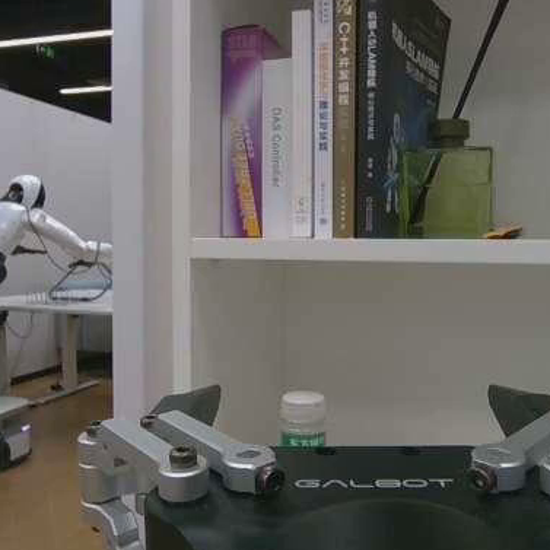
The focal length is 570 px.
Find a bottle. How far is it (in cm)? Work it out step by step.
Position in the image: (302, 413)
Opposite edges: (280, 418), (324, 418)
Apparent size = 324 − 280 = 44 px
Real size ≈ 3.9 cm
Distance = focal length × real size / apparent size = 570 × 3.9 / 44 = 50.5 cm
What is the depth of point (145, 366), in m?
0.796
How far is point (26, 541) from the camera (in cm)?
202.1
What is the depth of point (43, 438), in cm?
306.6
